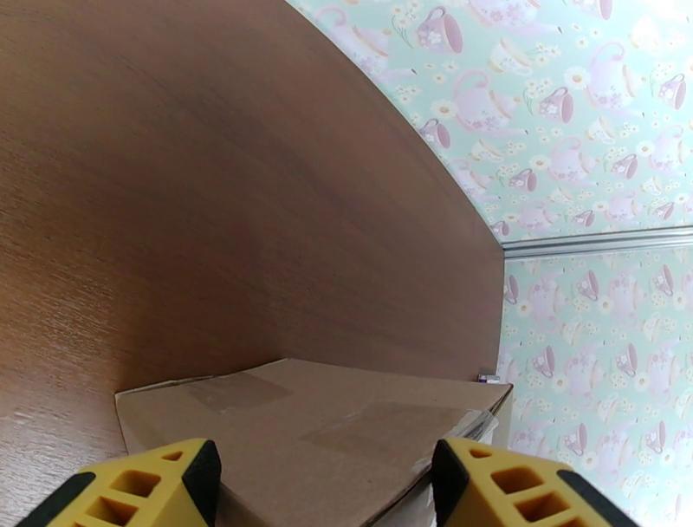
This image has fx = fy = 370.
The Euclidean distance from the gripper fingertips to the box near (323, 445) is 2.2 centimetres.
